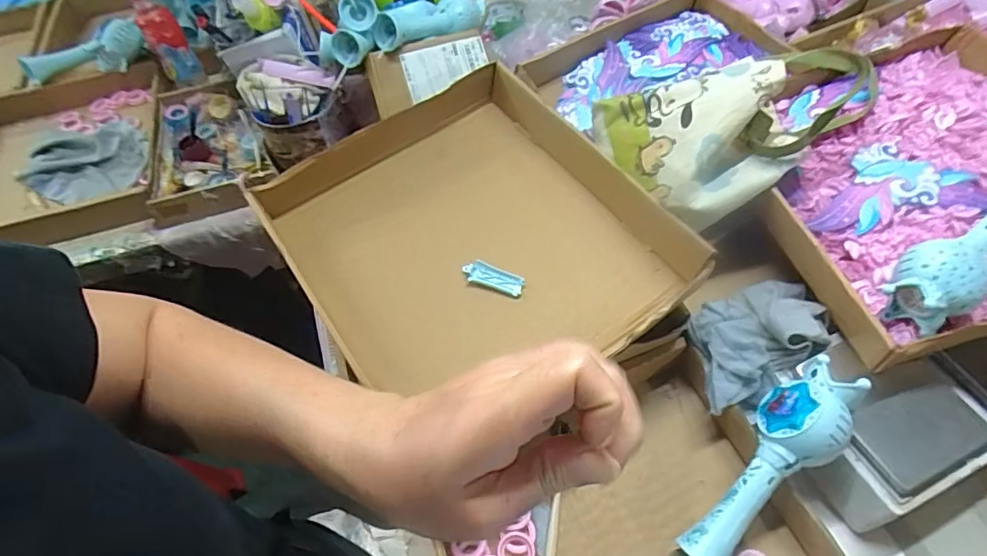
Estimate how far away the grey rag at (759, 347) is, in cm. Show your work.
Opposite edges: (694, 347), (824, 308)
Physical size ≈ 15.3 cm
Size in pixels = √((824 - 694)² + (347 - 308)²) = 136 px
Focal length ≈ 540 px
Distance from the camera = focal length × physical size / size in pixels = 540 × 15.3 / 136 = 60.8 cm
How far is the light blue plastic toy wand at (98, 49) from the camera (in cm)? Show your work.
Opposite edges: (29, 82), (142, 35)
Physical size ≈ 23.1 cm
Size in pixels = √((142 - 29)² + (82 - 35)²) = 122 px
Distance from the camera = focal length × physical size / size in pixels = 540 × 23.1 / 122 = 102.2 cm
